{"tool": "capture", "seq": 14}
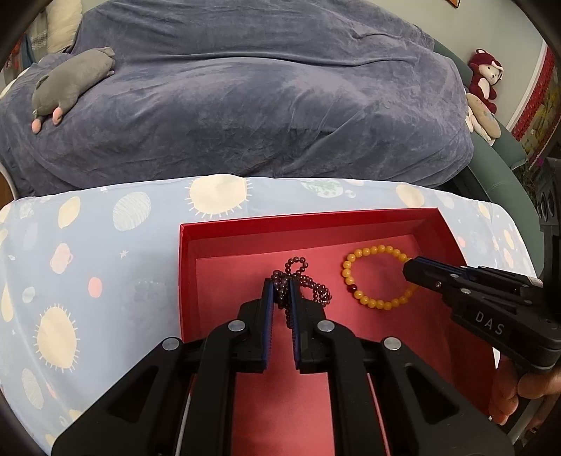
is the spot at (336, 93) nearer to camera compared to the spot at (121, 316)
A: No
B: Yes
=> A
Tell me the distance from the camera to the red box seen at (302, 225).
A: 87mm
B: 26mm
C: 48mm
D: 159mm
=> D
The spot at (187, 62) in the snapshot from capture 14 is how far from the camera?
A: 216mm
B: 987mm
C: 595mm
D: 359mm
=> C
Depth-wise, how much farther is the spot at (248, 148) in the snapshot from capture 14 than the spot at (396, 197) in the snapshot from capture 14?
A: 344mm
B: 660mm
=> A
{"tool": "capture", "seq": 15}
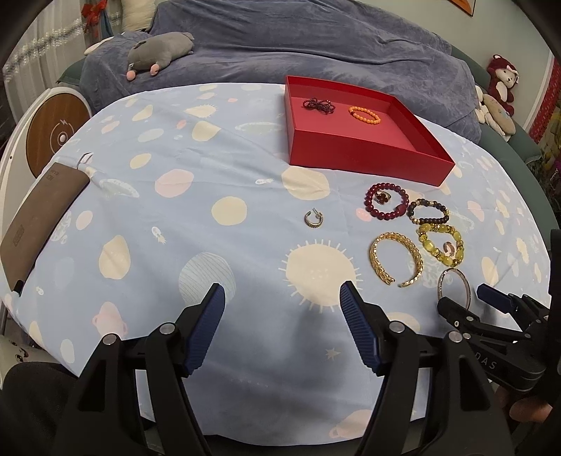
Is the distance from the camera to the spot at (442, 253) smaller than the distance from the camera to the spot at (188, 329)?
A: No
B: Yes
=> A
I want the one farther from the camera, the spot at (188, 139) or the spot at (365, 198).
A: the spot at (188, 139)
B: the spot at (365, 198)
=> A
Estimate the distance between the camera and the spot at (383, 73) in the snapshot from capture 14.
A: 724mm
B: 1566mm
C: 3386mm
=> A
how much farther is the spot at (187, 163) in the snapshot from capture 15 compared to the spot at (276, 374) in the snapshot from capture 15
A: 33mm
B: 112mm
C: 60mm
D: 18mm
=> B
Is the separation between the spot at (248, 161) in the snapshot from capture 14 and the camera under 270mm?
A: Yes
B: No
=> B
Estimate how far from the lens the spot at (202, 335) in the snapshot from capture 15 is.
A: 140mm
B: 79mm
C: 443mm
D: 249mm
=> B
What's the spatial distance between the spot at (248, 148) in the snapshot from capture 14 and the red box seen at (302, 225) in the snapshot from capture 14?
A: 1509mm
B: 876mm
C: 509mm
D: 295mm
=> C
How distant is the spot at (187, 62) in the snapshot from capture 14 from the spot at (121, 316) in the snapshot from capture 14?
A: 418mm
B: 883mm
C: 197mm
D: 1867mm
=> B
